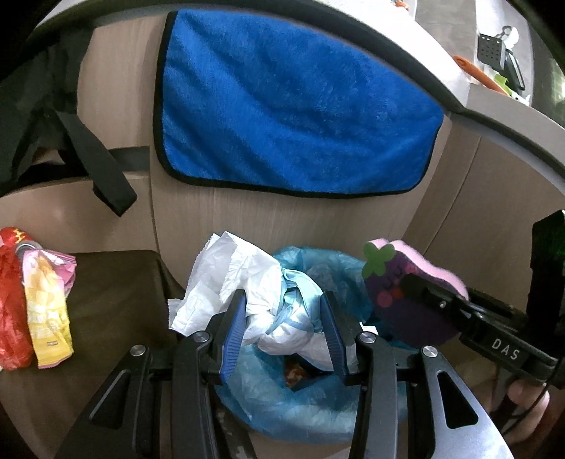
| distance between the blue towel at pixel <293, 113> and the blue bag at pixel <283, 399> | 0.233 m. |
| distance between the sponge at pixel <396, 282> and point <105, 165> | 0.248 m. |
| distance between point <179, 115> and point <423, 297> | 0.227 m. |
